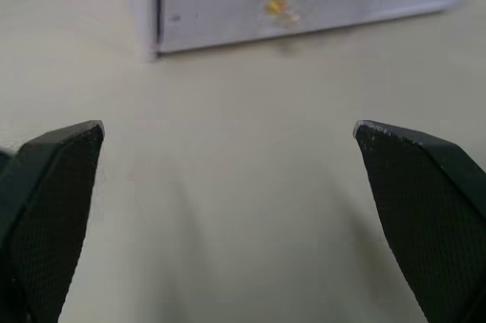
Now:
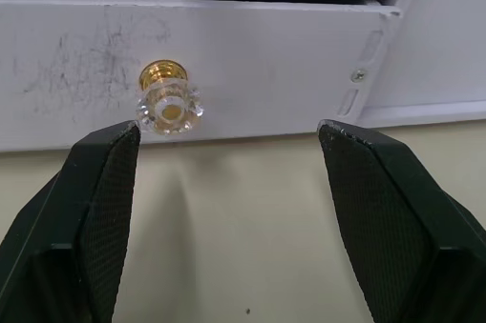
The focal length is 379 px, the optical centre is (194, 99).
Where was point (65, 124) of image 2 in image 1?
[230, 31]
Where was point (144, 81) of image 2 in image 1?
[267, 7]
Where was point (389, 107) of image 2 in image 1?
[370, 11]
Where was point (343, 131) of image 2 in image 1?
on the gripper
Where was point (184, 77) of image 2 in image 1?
[284, 4]
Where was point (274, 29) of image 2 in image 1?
out of view
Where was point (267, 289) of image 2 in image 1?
[328, 88]
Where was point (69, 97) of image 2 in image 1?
[235, 18]
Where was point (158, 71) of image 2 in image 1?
[274, 2]
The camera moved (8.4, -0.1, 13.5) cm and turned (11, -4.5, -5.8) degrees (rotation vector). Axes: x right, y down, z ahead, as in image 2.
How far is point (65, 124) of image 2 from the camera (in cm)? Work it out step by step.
In image 1: (230, 31)
Lens distortion: small
With the camera's turn undone = (230, 31) rotated by (-11, 4.5, 5.8) degrees = (263, 110)
Parallax in x = 263 - 65 = 198 px
Pixels from centre = 263 - 194 = 69 px
Depth = (focal length * move right - pixels from centre * move ahead) / parallax = (379 * 8.4 - 69 * 13.5) / 198 = (3183.6 - 931.5) / 198 = 2252.1 / 198 = 11.4 cm
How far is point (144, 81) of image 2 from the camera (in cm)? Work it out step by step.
In image 1: (267, 7)
Lens distortion: small
With the camera's turn undone = (267, 7) rotated by (-11, 4.5, 5.8) degrees = (301, 90)
Parallax in x = 301 - 144 = 157 px
Pixels from centre = 301 - 194 = 107 px
Depth = (focal length * move right - pixels from centre * move ahead) / parallax = (379 * 8.4 - 107 * 13.5) / 157 = (3183.6 - 1444.5) / 157 = 1739.1 / 157 = 11.1 cm
